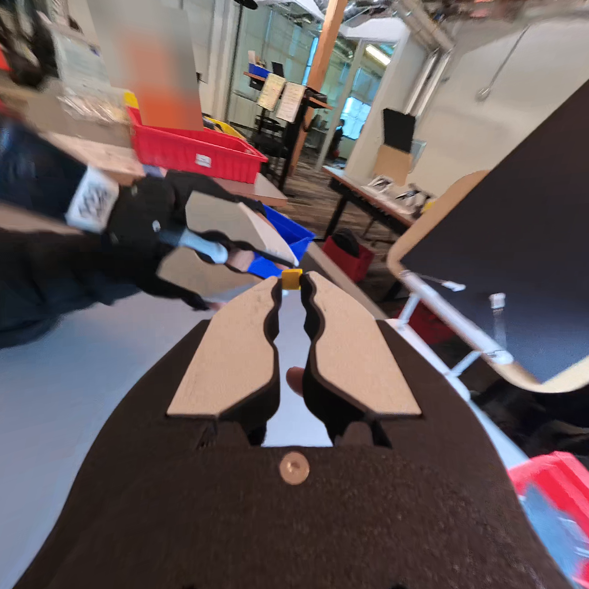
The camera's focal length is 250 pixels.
The distance from the camera to the grey table at (95, 366) is 32cm.
From the camera, the red bin at (191, 156) is more distant than the blue bin at (288, 231) by 13cm.
Checking the white stand at (448, 315) against the small yellow block at (291, 279), the one with less depth is the small yellow block.
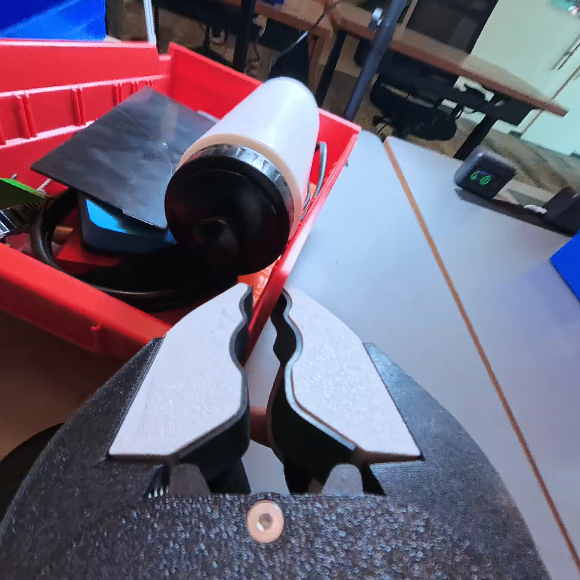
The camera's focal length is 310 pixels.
The distance from the camera to the grey table at (395, 257) is 38cm.
From the camera, the spot at (465, 7) is more distant than the spot at (428, 411) by 195cm.
Checking the spot at (561, 220) against the spot at (358, 390), the one with less depth is the spot at (358, 390).
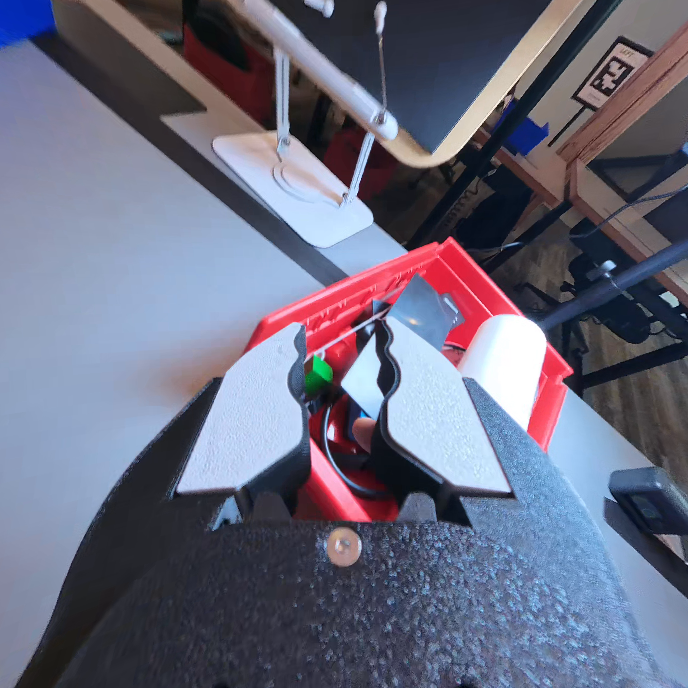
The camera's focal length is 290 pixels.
The distance from the camera to the green block at (318, 374) is 25cm.
From the camera, the spot at (156, 269) is more distant than the spot at (298, 313) by 8cm.
Checking the red bin at (439, 260) against the white cylinder at (502, 357), the one with less depth is the white cylinder.
